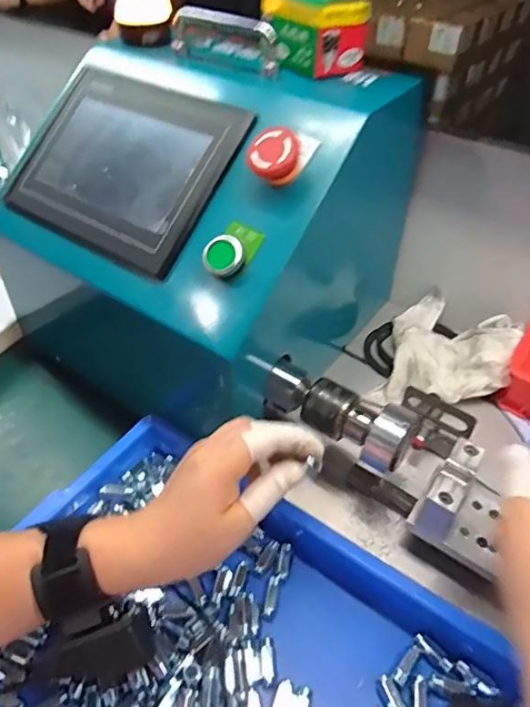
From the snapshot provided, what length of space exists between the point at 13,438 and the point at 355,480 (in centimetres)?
32.4

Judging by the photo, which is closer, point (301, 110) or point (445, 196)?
point (301, 110)

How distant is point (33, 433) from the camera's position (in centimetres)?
51.4

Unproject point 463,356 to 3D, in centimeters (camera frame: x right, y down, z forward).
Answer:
(19.2, 0.2, 52.2)

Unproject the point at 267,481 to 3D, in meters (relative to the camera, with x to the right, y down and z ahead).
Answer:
(0.002, 0.082, 0.347)

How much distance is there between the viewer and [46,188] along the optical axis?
1.491ft

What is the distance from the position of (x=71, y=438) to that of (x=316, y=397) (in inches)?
9.85

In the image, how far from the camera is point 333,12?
1.261ft

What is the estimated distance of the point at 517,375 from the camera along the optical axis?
0.490 m

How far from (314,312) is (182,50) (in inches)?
11.40

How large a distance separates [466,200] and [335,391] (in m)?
0.269

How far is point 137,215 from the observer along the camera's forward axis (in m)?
0.409

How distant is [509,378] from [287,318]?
0.728 feet

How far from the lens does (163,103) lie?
433mm

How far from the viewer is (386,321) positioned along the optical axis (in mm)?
590

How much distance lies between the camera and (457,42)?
1806 millimetres

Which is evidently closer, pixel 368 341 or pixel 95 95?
pixel 95 95

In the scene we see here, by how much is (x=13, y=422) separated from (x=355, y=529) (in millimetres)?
340

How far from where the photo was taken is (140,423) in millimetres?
471

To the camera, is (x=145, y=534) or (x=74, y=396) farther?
(x=74, y=396)

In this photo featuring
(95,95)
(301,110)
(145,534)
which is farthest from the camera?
(95,95)

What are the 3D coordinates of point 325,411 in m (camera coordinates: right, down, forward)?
(0.046, 0.043, 0.403)

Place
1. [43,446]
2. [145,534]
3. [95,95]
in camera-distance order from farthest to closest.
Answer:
[43,446], [95,95], [145,534]
